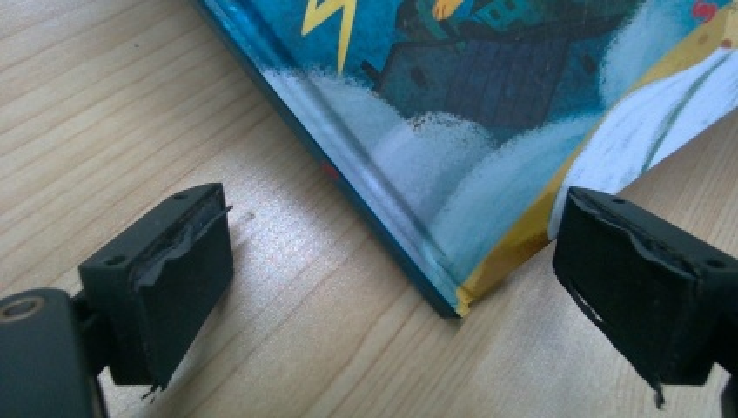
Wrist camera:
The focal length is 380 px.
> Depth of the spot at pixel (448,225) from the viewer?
9.6 cm
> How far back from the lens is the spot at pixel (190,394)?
8.5 cm
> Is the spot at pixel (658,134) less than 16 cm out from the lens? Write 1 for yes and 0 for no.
1
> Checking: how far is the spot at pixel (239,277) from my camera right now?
9.7 cm
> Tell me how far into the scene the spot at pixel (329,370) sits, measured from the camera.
9.2 cm
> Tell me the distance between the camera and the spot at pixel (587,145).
10.5 cm
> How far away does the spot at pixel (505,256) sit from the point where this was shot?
9.6 cm
